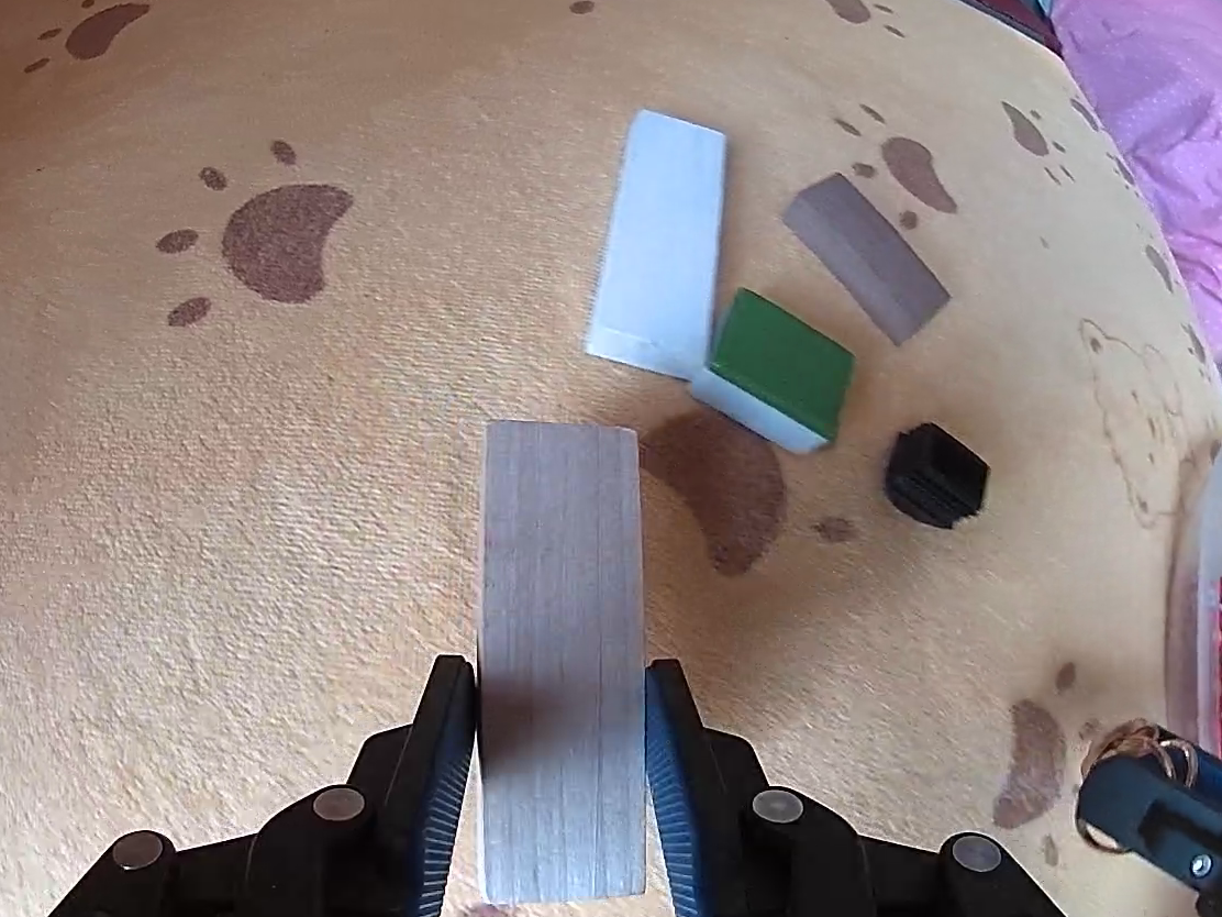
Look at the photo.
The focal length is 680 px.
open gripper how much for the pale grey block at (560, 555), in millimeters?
About 30 mm, judging by the image.

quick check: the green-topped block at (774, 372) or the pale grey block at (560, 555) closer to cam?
The closer one is the pale grey block.

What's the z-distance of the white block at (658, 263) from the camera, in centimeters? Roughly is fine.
Around 18 cm.

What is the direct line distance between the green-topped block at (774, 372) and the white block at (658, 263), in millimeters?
Estimated: 43 mm.

